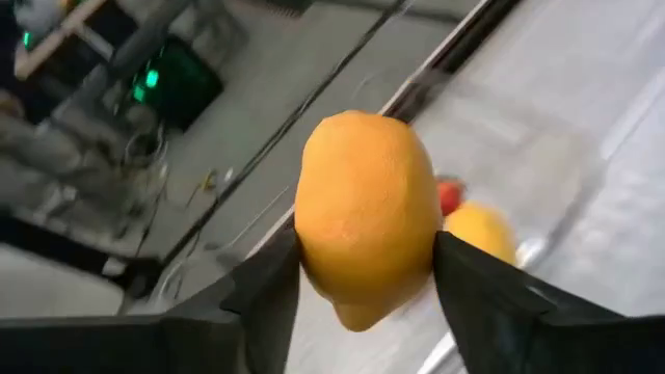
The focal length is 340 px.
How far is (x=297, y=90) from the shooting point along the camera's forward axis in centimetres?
204.1

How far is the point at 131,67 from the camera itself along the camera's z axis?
7.540ft

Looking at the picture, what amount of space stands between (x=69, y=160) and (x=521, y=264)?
2.72m

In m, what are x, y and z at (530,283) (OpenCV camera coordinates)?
(0.041, 0.019, 0.070)

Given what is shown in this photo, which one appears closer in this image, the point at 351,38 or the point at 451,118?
the point at 451,118

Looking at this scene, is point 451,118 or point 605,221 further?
point 451,118

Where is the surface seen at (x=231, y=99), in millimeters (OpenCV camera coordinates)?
(-740, -646, 2377)

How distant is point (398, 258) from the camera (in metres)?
0.10

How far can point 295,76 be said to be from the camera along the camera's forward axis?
2129 millimetres

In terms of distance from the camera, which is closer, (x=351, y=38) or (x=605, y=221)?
(x=605, y=221)

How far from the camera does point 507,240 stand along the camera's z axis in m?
0.23

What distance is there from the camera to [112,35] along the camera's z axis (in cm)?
241.1

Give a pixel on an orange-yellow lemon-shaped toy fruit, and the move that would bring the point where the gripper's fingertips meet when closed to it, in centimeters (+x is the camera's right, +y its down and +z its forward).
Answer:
(366, 217), offset (-0.2, -1.2, -1.6)

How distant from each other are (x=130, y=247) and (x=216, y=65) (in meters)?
1.56

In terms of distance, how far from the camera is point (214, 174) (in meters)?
2.04

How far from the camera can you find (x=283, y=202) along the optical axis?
5.417 feet

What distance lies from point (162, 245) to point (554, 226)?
82.25 inches

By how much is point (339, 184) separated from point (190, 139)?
2534 millimetres
